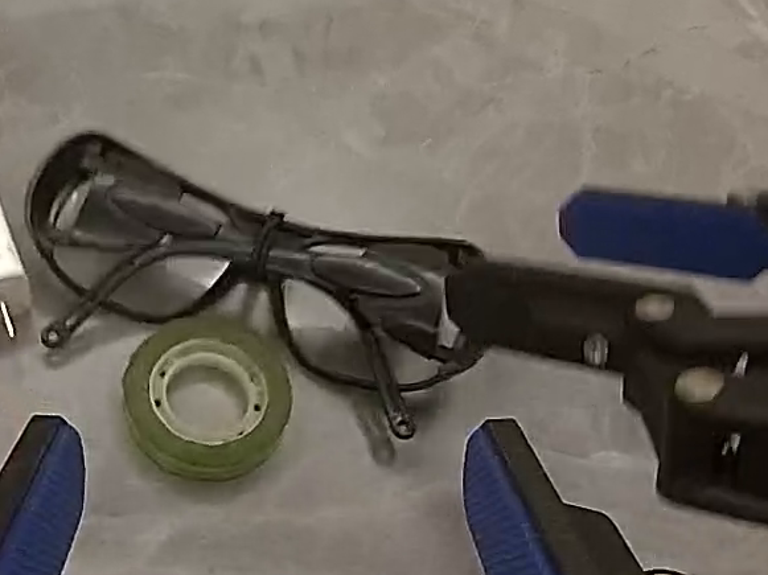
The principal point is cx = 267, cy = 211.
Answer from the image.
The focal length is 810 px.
1. Tell me the coordinates of the green tape roll in the camera's frame of reference, where the axes are x right, y down, z forward, in centimeters.
(-1.6, 3.8, 24.1)
